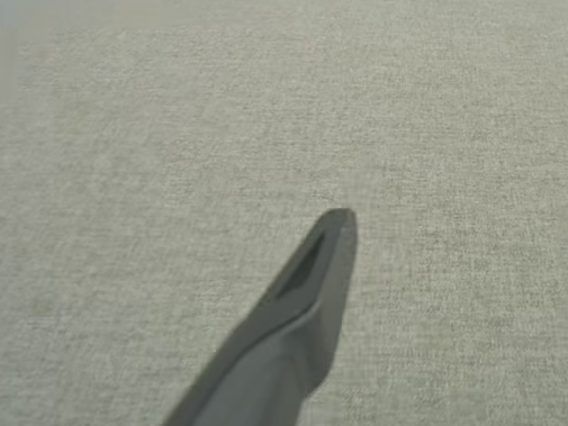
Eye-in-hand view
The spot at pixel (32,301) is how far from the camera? Around 21.7 cm
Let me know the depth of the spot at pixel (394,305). Around 18.4 cm
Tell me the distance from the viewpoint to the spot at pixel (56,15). Around 41.0 cm
